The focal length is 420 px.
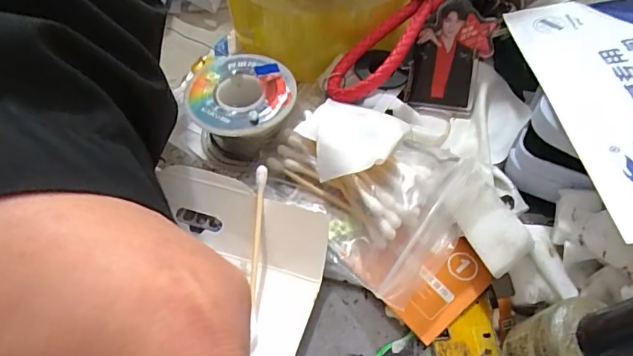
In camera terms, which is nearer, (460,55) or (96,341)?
(96,341)

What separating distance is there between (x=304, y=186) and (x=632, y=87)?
0.144 meters

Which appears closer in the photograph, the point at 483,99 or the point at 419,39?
the point at 483,99

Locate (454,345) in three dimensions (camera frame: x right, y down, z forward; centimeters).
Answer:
(5.5, 6.5, 15.6)

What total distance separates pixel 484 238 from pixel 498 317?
3.3 centimetres

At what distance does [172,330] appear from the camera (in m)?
0.094

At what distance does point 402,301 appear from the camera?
0.151 metres

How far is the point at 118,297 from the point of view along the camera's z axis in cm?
9.4

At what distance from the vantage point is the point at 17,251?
0.324 ft

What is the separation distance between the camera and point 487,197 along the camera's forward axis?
172mm

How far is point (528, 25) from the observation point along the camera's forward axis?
202mm

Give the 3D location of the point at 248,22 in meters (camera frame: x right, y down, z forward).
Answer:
(-0.039, -0.095, 0.276)

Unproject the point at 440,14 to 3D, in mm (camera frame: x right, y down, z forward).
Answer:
(72, -93, 241)

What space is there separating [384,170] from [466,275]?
0.058 metres

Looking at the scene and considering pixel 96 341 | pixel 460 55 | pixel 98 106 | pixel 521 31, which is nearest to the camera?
pixel 96 341

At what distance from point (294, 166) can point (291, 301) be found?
0.220 feet

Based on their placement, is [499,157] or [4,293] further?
[499,157]

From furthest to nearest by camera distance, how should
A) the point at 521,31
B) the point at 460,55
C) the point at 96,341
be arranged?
the point at 460,55 > the point at 521,31 > the point at 96,341

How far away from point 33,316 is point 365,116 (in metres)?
0.150

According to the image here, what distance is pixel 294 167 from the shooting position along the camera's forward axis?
0.210 meters

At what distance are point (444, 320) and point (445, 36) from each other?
153 mm

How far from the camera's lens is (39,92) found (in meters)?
0.138

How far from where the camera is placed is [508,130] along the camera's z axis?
0.657 feet
